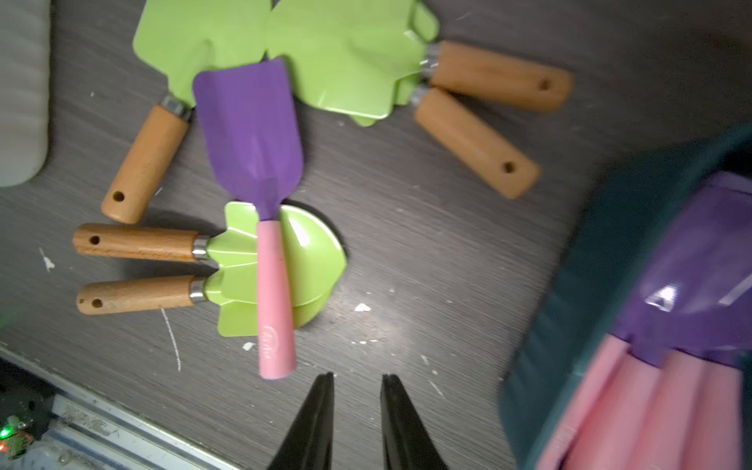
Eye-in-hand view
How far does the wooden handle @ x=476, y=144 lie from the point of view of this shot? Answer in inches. 6.0 inches, roughly.
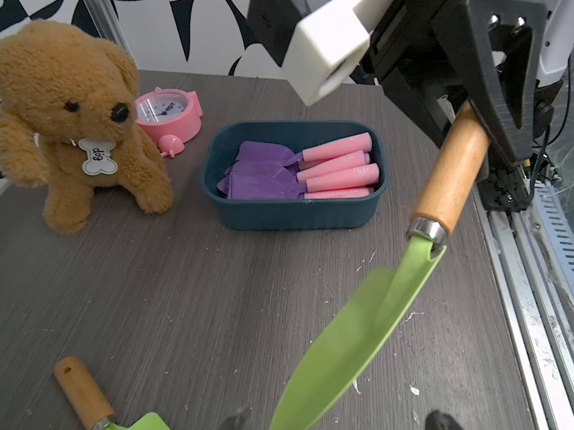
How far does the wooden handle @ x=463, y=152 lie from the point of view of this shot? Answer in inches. 6.1 inches, roughly.
